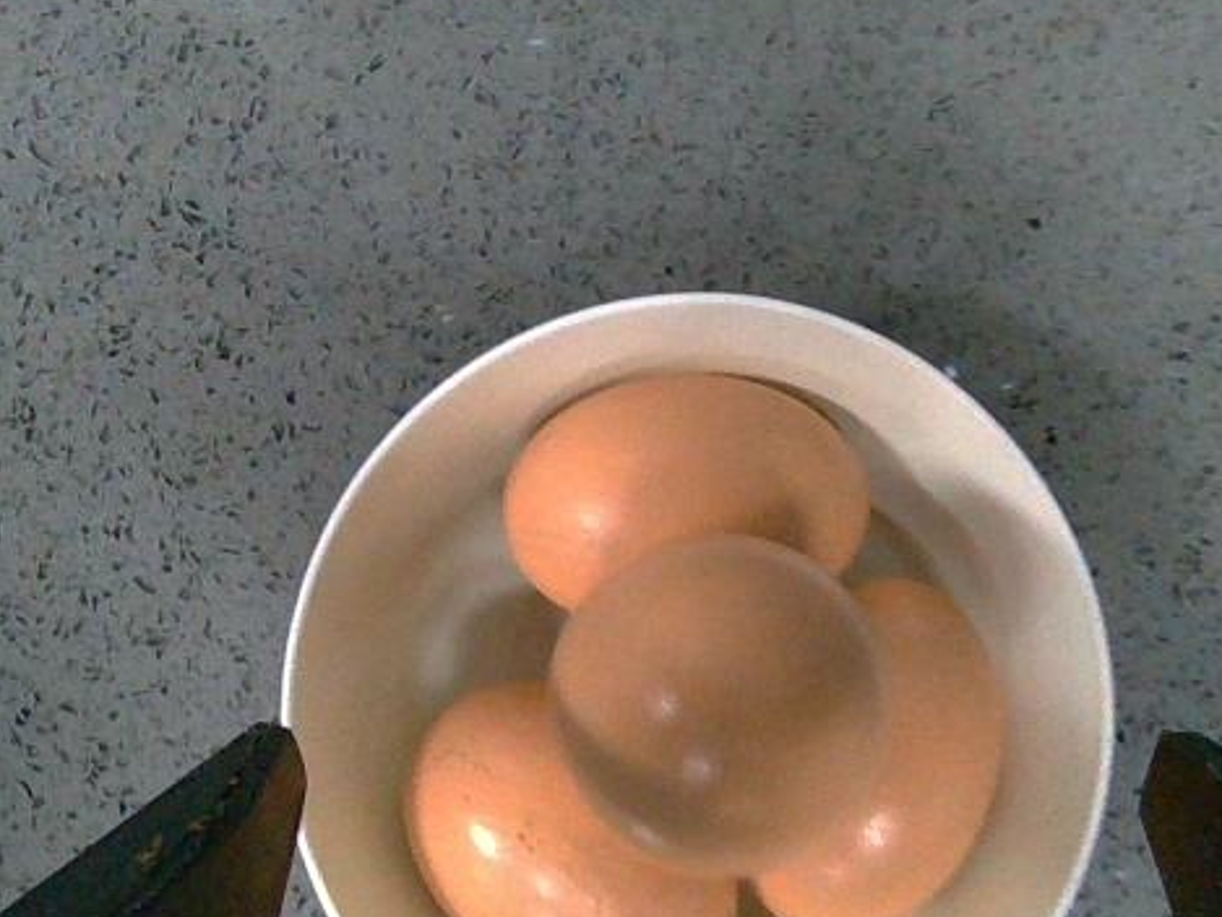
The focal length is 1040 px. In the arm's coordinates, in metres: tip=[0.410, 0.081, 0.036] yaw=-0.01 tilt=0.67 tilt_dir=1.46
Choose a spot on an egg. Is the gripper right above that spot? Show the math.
Egg: at (717, 704)
Where the gripper would land: (672, 743)
Gap right in the image ~ 0.005 m
Gap up in the image ~ 0.005 m
Image right, in the arm's axes = (cos(yaw), sin(yaw)) = (cos(-0.01), sin(-0.01)) = (1.000, -0.010)
Image up, in the arm's axes = (-sin(yaw), cos(yaw)) = (0.010, 1.000)
Move = gap right * image right + gap up * image up = 0.005 * (1.000, -0.010) + 0.005 * (0.010, 1.000) = (0.005, 0.005) m
Target = tip + move = (0.410, 0.081) + (0.005, 0.005) = (0.415, 0.086) m
Distance to move = sqrt(0.005**2 + 0.005**2) = 0.007 m
Lined up (within 0.02 m)? 0.007 < 0.02, so yes
